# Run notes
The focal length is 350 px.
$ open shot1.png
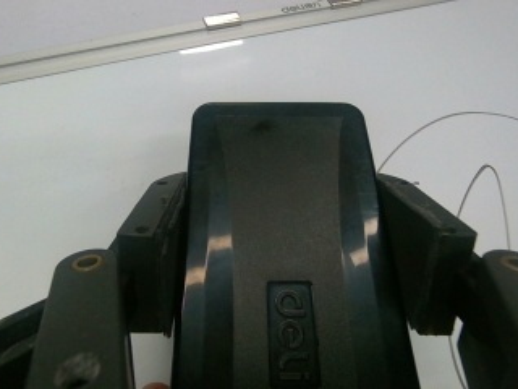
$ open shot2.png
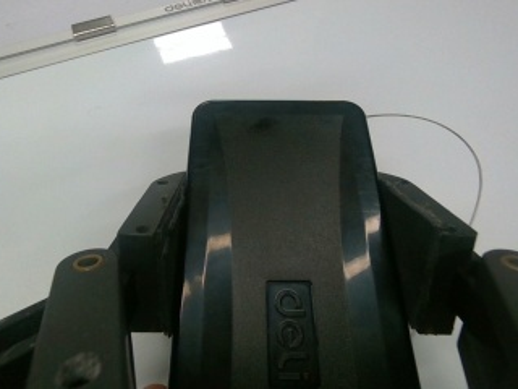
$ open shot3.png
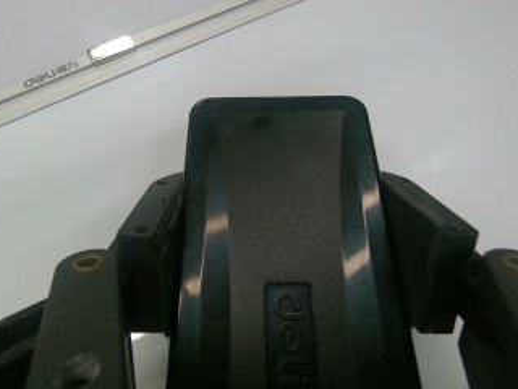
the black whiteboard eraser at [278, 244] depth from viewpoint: 7.6 cm.
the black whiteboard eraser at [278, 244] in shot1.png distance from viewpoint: 7.6 cm.
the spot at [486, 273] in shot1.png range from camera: 6.3 cm.
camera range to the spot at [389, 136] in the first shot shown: 15.6 cm.
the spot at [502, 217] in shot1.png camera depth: 14.0 cm.
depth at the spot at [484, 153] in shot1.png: 15.6 cm.
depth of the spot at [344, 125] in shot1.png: 9.2 cm.
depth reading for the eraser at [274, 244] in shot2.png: 7.6 cm.
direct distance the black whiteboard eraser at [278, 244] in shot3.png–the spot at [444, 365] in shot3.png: 5.7 cm.
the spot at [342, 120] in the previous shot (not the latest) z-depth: 9.3 cm.
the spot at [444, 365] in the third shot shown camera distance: 9.2 cm.
